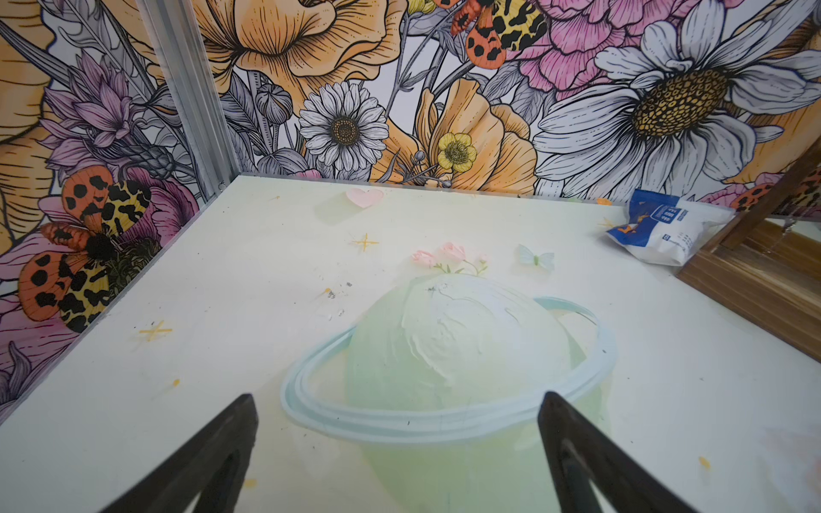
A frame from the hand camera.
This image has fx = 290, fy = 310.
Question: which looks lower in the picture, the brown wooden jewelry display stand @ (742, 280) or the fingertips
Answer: The fingertips.

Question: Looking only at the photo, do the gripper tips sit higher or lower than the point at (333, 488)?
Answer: Higher.

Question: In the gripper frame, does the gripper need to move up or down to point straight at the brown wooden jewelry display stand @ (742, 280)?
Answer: Down.

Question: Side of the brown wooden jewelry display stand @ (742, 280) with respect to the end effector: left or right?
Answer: Right.

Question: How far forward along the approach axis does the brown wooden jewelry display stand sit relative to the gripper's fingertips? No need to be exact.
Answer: 17 centimetres.

